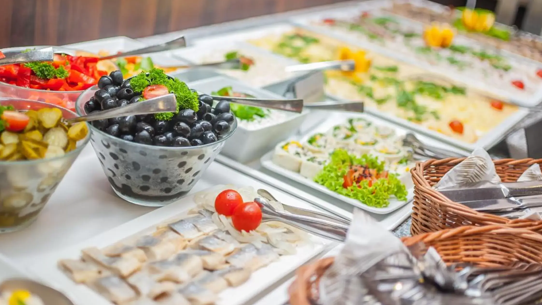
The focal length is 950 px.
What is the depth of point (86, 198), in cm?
123.7
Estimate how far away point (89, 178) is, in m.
1.291
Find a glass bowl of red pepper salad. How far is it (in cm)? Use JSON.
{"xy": [43, 77], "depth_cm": 130.9}
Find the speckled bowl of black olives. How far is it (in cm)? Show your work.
Pixel: (155, 137)
Edges: (77, 111), (217, 153)
Size in the image = √((217 − 77)² + (153 − 111)²) = 146 px
Real size ≈ 18.3 cm
Distance from the camera = focal length × real size ÷ size in the image = 950 × 18.3 ÷ 146 = 119.1 cm
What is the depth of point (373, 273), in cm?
98.7
